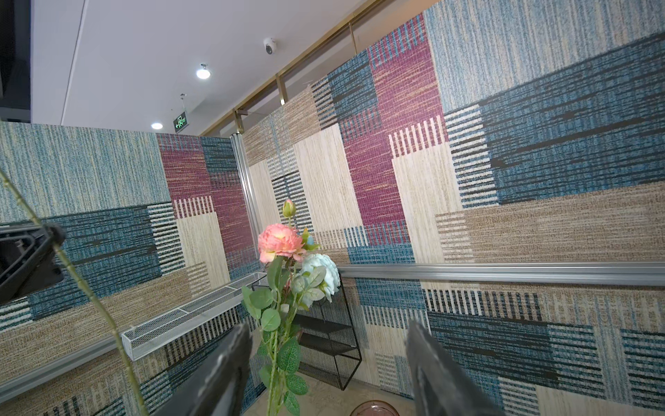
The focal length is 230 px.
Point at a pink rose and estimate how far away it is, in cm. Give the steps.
Position in the image: (280, 241)
Edge pixels: (258, 243), (302, 241)
Size in the image = √((302 - 258)² + (243 - 241)²) = 44 px
Actual size ≈ 7.2 cm
Depth = focal length · actual size / size in the image = 230 · 7.2 / 44 = 37.6 cm
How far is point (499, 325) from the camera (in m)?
0.56
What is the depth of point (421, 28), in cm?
53.1
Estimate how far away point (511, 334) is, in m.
0.55
